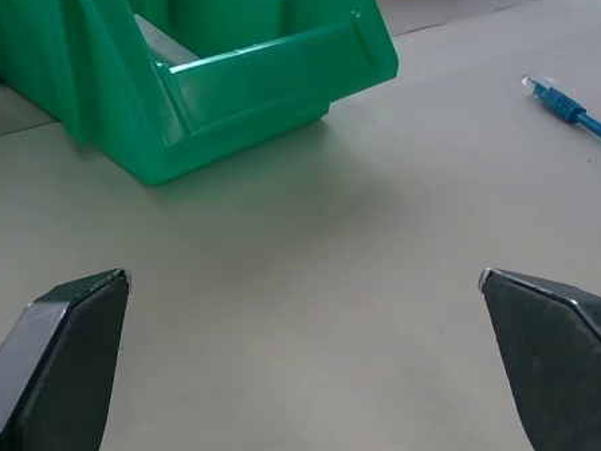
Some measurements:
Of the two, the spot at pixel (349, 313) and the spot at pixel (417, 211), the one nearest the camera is the spot at pixel (349, 313).
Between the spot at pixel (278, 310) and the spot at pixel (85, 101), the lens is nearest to the spot at pixel (278, 310).
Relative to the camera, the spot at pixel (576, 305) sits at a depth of 8.0 cm.
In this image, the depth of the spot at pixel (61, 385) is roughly 6.7 cm.
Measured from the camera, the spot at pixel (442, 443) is 12.6 cm away.
